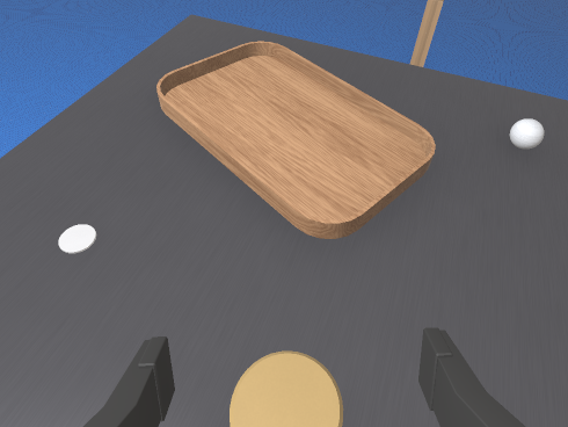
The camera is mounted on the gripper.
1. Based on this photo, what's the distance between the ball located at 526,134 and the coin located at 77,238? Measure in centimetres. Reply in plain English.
That's roughly 39 centimetres.
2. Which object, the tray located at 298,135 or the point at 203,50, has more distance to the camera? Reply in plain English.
The point at 203,50.
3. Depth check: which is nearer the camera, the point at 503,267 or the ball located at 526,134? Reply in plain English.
The point at 503,267.
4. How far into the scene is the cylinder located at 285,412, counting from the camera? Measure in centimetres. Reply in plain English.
The depth is 14 centimetres.
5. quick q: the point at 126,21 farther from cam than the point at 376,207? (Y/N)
Y
